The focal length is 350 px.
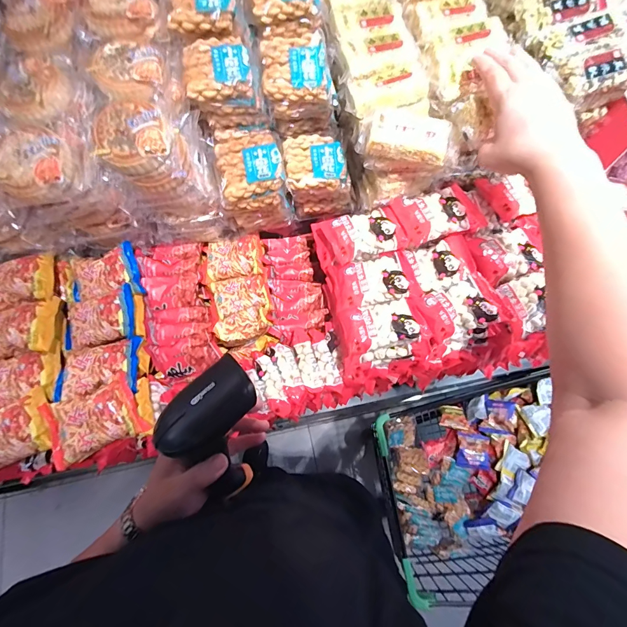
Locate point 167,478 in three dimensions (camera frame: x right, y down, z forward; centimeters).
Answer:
(-14.2, 16.1, 34.5)

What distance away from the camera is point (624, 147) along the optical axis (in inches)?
17.89

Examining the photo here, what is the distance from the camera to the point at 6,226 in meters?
0.404

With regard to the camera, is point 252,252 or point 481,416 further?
point 481,416

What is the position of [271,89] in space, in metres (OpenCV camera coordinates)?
(-0.050, -0.262, 0.416)

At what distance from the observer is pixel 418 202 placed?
477mm

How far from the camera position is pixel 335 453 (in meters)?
1.385

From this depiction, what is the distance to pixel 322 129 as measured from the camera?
0.485m

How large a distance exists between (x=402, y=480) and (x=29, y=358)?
827 mm

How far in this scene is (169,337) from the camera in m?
0.507

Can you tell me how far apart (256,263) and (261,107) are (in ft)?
0.670

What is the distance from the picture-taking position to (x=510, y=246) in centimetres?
48.7

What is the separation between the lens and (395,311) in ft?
1.484

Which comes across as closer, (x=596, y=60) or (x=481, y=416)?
(x=596, y=60)

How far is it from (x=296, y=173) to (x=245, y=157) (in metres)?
0.067

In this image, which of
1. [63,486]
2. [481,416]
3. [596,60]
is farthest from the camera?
[63,486]

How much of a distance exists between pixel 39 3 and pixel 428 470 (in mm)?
1130

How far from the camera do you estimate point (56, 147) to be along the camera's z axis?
35.5 cm

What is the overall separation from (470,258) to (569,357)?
210 millimetres

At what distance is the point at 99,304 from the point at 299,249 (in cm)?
30.0

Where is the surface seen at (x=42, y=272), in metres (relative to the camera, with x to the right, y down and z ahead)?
(-0.344, -0.052, 0.450)

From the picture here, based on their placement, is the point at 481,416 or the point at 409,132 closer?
the point at 409,132

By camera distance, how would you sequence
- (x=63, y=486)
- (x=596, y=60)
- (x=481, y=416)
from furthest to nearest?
(x=63, y=486), (x=481, y=416), (x=596, y=60)
